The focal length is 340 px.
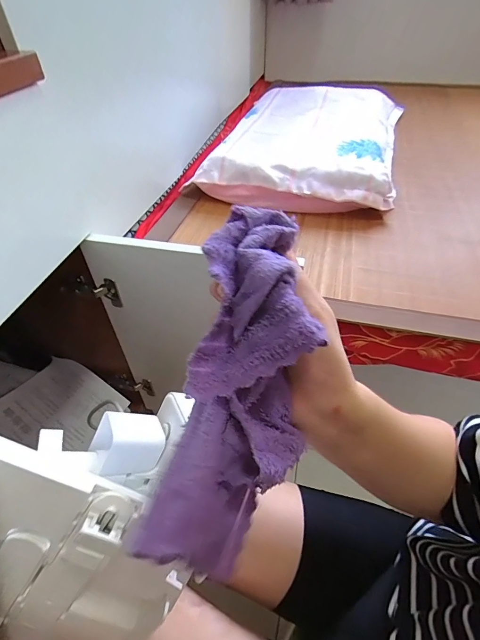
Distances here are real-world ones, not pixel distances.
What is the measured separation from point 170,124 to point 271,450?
2.719 ft

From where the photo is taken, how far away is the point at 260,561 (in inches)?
15.27

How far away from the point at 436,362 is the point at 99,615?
49.8 centimetres

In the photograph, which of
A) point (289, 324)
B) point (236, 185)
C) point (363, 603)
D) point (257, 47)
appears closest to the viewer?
point (289, 324)

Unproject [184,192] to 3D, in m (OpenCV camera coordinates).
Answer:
(-0.121, -0.279, 0.753)

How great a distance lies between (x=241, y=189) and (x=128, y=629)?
686 millimetres

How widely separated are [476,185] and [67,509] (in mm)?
1024

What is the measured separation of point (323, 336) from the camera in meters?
0.177

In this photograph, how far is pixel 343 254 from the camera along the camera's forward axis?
625 mm

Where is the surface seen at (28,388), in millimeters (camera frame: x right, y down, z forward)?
(-443, 143, 724)

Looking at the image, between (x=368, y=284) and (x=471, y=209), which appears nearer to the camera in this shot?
(x=368, y=284)

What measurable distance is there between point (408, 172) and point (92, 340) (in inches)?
32.75

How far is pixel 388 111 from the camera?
1.014 m

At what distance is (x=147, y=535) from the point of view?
174mm

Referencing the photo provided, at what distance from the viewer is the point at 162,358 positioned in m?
0.664

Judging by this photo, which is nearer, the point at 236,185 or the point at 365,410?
the point at 365,410

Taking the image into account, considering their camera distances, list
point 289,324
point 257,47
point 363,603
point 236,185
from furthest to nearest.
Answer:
point 257,47 > point 236,185 > point 363,603 > point 289,324

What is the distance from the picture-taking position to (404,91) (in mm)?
1201

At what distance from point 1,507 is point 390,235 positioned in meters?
0.688

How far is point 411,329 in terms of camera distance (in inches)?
19.53

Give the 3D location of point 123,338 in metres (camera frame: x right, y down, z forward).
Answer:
(-0.218, 0.035, 0.646)

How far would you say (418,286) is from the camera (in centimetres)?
56.1
